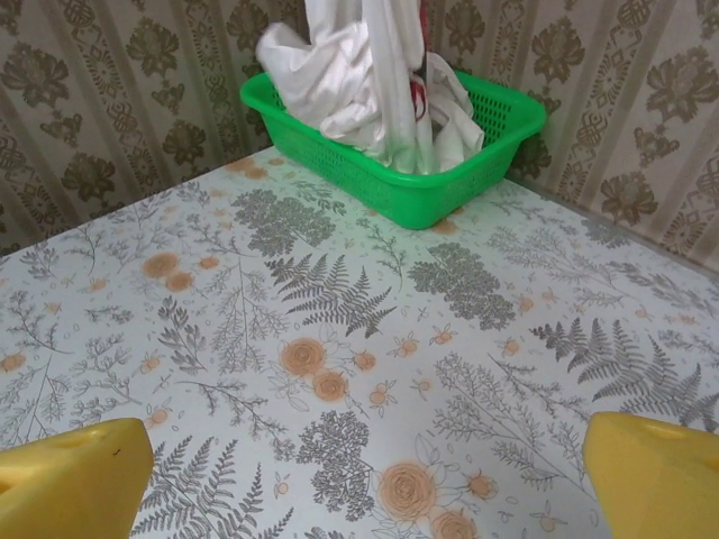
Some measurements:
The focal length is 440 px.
the white cloth at pixel (x=345, y=83) offset from gripper (L/R) (metres; count right as positive):
-0.016
the basket at pixel (x=416, y=201) left-right relation to gripper:
right
end effector to the white cloth at pixel (x=345, y=83) axial (metres):
0.425
